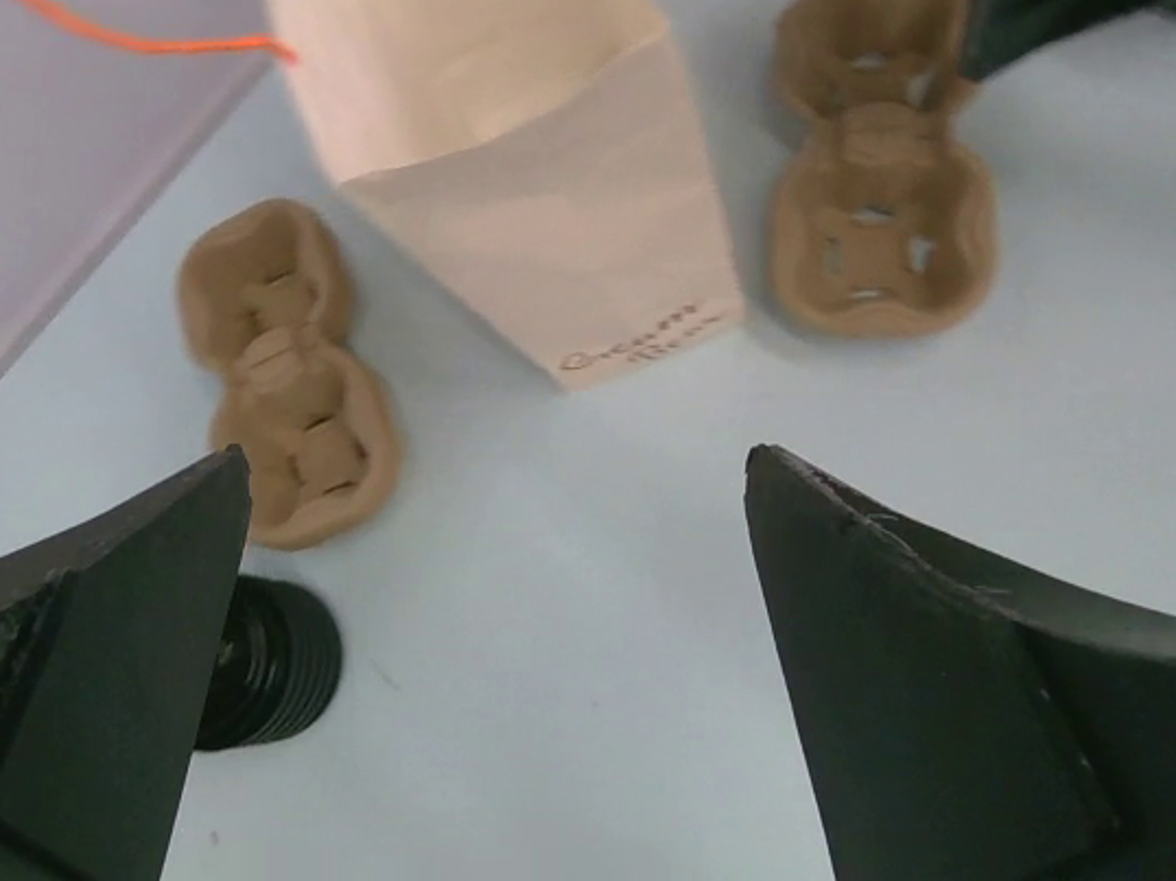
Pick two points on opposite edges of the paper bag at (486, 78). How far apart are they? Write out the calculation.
Real span ≈ 11.3 cm
Endpoints: (315, 144), (658, 13)
Span in the image = √((658 - 315)² + (144 - 13)²) = 367 px
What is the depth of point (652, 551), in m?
0.460
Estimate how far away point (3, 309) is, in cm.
65.7
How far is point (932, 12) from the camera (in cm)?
46.7
